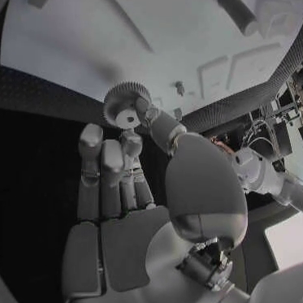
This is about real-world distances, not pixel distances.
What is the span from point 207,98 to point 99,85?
24.2 cm

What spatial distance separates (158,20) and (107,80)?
91mm

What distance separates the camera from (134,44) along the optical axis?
91 millimetres

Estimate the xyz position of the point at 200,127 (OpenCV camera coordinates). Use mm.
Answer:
(256, -98, 536)

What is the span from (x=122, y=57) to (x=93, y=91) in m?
0.07

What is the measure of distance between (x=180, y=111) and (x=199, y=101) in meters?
0.06

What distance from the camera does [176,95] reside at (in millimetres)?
207

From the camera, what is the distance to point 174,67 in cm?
13.6

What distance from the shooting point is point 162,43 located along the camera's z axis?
0.09 meters

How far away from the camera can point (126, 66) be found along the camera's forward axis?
4.58 inches

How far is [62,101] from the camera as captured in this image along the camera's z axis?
0.13 meters

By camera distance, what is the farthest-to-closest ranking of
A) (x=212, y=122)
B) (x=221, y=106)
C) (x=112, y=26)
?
(x=212, y=122) → (x=221, y=106) → (x=112, y=26)

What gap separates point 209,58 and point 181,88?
6.0 cm

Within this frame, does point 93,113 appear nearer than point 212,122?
Yes

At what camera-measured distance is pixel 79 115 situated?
180 millimetres

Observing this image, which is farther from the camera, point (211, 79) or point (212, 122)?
point (212, 122)

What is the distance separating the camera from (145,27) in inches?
2.69

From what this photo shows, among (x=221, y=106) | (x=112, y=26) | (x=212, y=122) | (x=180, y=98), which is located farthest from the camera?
(x=212, y=122)

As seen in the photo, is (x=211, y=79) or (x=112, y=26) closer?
(x=112, y=26)

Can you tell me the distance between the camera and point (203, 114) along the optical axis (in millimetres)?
351

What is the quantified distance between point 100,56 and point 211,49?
13.9cm

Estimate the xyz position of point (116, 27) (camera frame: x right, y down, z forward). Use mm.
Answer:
(-32, -87, 69)

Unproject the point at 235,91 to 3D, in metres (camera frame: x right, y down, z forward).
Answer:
(0.233, -0.131, 0.229)
